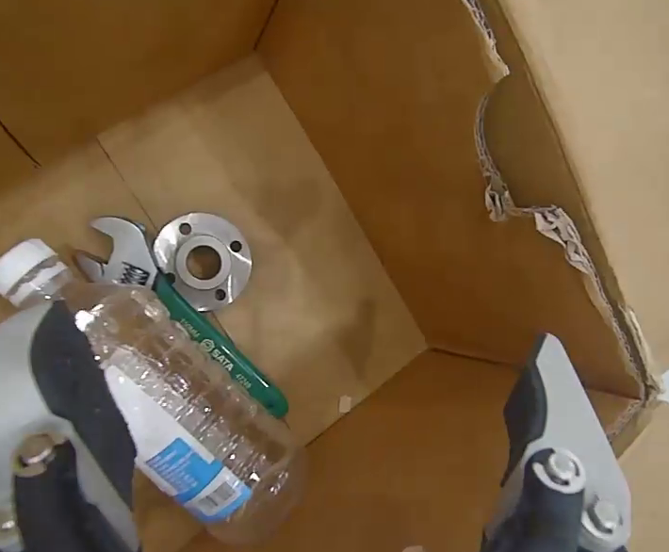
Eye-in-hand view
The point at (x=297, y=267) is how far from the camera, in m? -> That's 0.291 metres.
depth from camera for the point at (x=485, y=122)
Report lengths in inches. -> That's 7.4 inches.
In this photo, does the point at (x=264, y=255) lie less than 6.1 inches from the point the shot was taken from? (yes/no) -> No
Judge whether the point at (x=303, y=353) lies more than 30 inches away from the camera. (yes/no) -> No
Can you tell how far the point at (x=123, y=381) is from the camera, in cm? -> About 19.2 centimetres from the camera.
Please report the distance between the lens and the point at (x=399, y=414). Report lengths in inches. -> I'd say 10.9 inches.
